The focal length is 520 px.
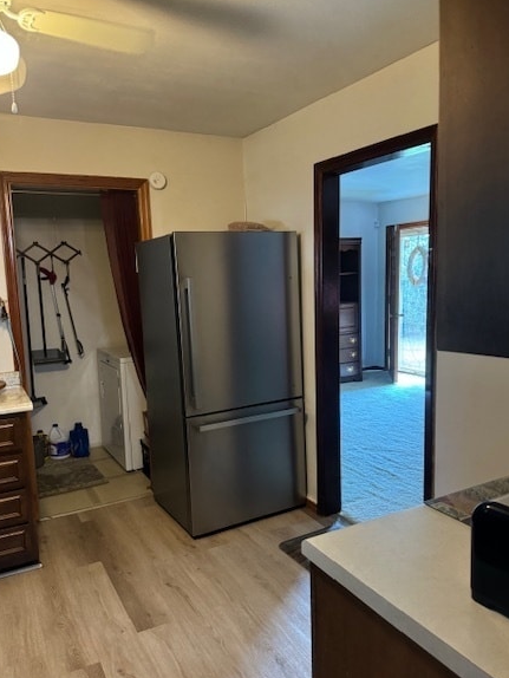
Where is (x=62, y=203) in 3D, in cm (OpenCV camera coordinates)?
(-165, -116, 444)

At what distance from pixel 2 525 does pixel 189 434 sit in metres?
1.03

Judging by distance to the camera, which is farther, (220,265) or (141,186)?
(141,186)

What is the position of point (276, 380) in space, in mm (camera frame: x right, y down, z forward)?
(136, 255, 3133)

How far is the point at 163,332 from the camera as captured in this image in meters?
3.00

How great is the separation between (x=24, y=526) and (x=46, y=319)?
7.54 feet

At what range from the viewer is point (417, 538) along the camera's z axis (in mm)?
1167

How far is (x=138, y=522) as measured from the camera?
3176 mm

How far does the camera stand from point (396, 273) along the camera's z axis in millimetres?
7058

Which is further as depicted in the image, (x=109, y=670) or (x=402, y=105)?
(x=402, y=105)

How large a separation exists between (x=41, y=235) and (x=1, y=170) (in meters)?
1.49

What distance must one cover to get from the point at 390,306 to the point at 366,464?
3607 millimetres

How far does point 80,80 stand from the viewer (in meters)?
2.49

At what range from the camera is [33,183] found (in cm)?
306

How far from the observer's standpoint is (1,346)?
3.06 m

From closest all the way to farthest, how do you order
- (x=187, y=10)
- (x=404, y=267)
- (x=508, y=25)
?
(x=508, y=25) → (x=187, y=10) → (x=404, y=267)

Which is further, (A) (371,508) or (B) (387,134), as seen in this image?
(A) (371,508)

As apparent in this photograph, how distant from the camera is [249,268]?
297 cm

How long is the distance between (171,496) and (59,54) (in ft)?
7.84

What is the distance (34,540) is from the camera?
8.70 feet

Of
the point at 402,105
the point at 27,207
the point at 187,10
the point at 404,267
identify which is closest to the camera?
the point at 187,10

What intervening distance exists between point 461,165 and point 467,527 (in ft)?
2.67

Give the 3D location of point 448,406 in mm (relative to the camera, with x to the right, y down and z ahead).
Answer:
(830, 292, 2219)
